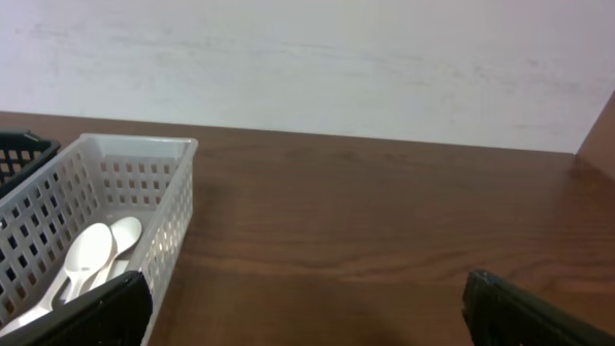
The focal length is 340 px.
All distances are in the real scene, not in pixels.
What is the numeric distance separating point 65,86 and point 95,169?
0.312 metres

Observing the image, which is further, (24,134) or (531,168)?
(531,168)

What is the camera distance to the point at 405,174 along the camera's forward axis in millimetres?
521

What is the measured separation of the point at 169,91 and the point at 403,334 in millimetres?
507

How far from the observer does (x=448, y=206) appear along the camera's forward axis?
457 mm

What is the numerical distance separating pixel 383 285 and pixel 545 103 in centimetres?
50.3

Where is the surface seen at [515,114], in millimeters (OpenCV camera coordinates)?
(376, -106, 610)

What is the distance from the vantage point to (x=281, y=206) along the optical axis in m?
0.422

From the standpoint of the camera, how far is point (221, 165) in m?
0.492

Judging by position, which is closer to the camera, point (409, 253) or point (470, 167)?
point (409, 253)

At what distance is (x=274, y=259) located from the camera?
0.341 m

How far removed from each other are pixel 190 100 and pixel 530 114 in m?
0.609

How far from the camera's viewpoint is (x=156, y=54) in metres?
0.533

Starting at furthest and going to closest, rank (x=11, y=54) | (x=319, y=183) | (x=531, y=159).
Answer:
(x=531, y=159), (x=11, y=54), (x=319, y=183)

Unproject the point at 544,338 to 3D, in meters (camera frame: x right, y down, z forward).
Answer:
(0.046, 0.032, 0.066)

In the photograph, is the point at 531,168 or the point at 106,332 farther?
the point at 531,168

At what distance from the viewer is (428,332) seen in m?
0.285

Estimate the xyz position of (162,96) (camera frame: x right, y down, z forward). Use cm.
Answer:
(-25.0, -13.2, 57.1)

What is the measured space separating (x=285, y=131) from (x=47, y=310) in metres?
0.435

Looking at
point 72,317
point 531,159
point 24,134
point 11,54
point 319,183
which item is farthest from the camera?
point 531,159

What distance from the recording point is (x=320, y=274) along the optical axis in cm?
33.0

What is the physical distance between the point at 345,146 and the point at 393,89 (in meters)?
0.127

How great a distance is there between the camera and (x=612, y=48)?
55.5 cm
